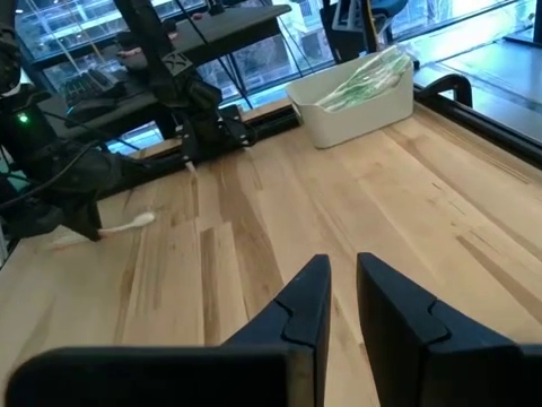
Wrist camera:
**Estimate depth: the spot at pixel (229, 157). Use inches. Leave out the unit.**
26.5

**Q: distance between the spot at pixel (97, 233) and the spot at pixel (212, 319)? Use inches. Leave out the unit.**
11.5

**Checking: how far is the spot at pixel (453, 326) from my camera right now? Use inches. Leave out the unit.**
2.3

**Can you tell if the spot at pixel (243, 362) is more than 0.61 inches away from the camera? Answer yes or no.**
Yes.

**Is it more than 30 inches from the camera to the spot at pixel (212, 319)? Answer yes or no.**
No.

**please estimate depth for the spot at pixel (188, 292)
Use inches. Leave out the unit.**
16.6

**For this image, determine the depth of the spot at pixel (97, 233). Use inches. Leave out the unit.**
22.7

